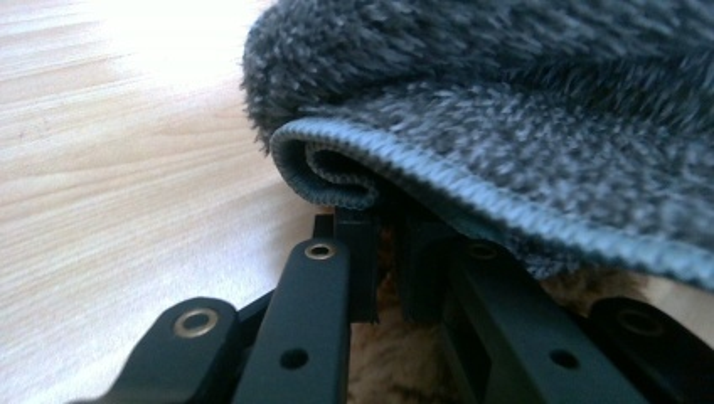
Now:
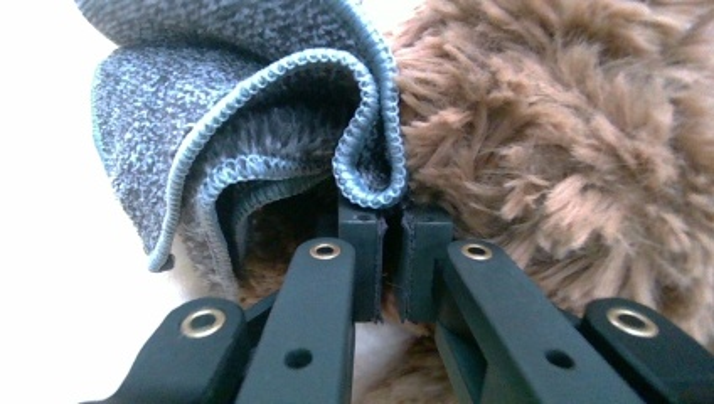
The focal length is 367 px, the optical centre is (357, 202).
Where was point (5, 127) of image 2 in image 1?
[19, 84]
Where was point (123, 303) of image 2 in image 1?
[150, 247]
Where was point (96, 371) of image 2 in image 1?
[133, 301]
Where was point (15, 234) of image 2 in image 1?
[45, 185]
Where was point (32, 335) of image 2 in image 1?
[74, 272]
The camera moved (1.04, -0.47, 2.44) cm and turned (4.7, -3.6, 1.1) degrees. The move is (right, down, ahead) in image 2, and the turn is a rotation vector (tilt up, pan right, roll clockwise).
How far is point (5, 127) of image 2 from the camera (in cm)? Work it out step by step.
Match in image 1: (19, 84)
Lens distortion: small
With the camera's turn undone = (19, 84) rotated by (-4.7, 3.6, -1.1) degrees = (64, 127)
Shift in x = 64 − 5 = 59 px
Pixels from centre = 64 − 357 = -293 px
Depth = (focal length × move right − pixels from centre × move ahead) ÷ shift = (367 × 1.04 − (-293) × 2.44) ÷ 59 = (381.68 − (-714.92)) ÷ 59 = 1096.6 ÷ 59 = 18.6 cm
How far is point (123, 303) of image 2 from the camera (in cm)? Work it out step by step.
Match in image 1: (150, 247)
Lens distortion: small
With the camera's turn undone = (150, 247) rotated by (-4.7, 3.6, -1.1) degrees = (178, 280)
Shift in x = 178 − 123 = 55 px
Pixels from centre = 178 − 357 = -179 px
Depth = (focal length × move right − pixels from centre × move ahead) ÷ shift = (367 × 1.04 − (-179) × 2.44) ÷ 55 = (381.68 − (-436.76)) ÷ 55 = 818.44 ÷ 55 = 14.9 cm
